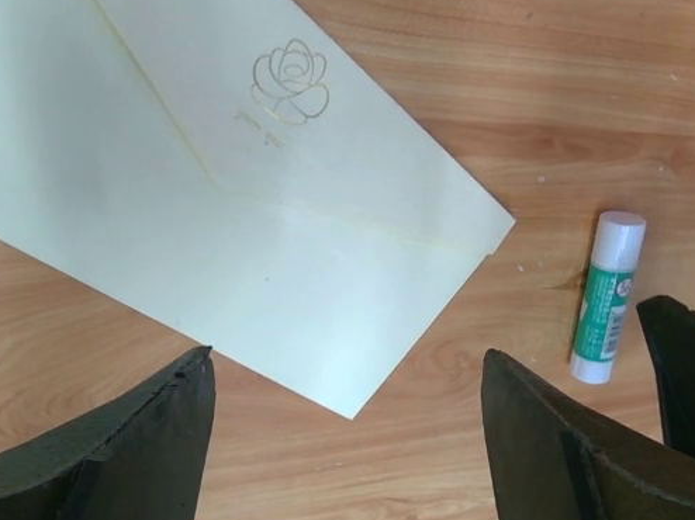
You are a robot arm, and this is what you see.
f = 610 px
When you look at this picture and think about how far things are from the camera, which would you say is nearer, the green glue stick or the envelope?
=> The envelope
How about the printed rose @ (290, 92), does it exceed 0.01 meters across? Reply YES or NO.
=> YES
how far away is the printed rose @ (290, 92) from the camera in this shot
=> 0.196 meters
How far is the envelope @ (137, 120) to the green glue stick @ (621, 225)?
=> 0.202 meters
